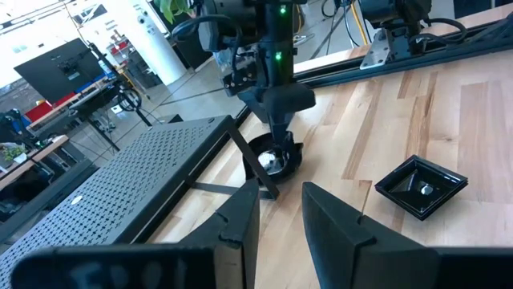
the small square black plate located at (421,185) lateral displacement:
7 inches right
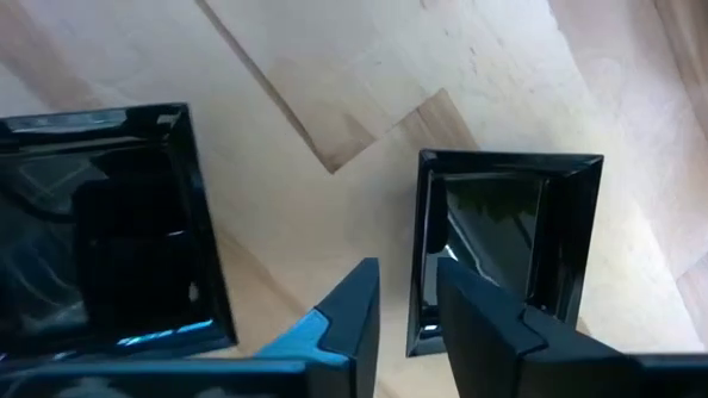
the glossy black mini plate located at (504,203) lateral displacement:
1 inch right
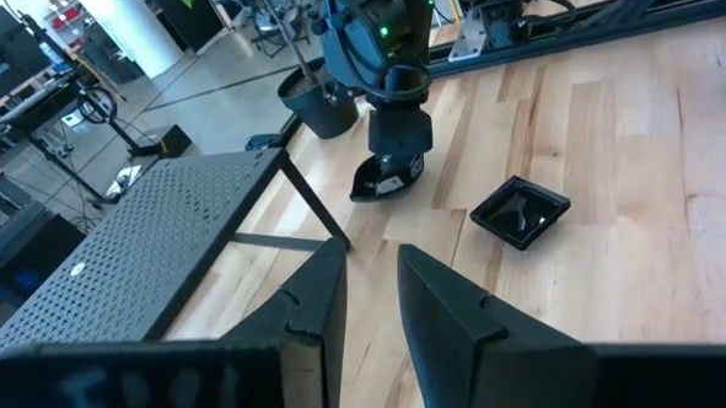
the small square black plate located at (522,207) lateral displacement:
6 inches right
